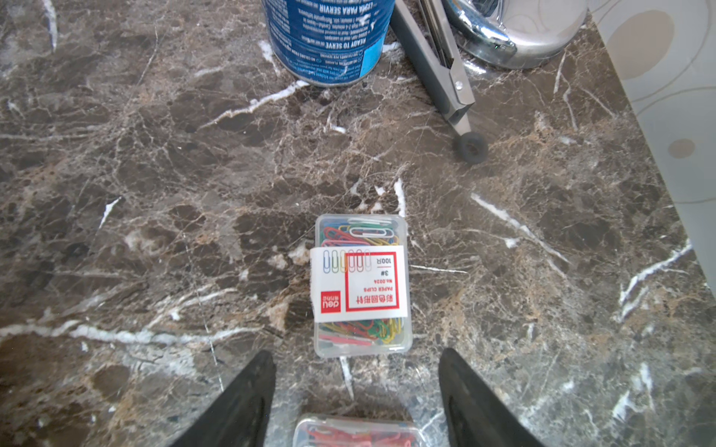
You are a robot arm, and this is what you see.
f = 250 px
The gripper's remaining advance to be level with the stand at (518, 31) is 6.8 in.
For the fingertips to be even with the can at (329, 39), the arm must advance 4.2 in.
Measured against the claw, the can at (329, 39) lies left.
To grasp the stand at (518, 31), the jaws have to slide right.
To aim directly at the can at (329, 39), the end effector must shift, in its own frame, up.
